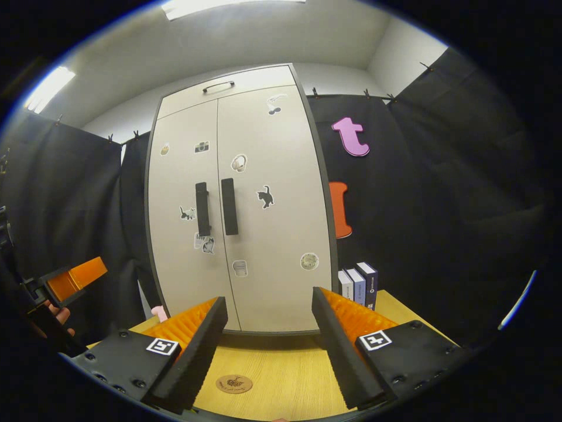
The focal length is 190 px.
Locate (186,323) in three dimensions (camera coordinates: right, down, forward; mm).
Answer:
(-60, 84, 90)

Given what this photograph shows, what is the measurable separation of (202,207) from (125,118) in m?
1.640

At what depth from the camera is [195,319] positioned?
9.8cm

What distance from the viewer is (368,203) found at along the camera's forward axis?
0.806 metres

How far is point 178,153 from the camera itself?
41.3 cm

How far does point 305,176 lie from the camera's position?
372 millimetres

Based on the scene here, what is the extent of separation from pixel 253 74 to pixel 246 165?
0.359 meters

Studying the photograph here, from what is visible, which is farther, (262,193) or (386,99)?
(386,99)

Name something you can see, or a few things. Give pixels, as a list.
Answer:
- yellow wooden table (292, 375)
- round coaster (234, 384)

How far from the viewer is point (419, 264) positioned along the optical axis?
0.758 metres

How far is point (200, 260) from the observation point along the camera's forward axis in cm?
37.9

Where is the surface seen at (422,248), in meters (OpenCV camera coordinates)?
(0.750, 0.211, 0.760)

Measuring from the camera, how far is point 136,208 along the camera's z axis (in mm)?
706

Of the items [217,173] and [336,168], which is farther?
[336,168]

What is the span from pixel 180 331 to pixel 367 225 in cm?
85.6

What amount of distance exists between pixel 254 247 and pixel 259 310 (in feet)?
0.547

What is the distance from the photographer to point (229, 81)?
0.424 m

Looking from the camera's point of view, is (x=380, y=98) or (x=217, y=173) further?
(x=380, y=98)
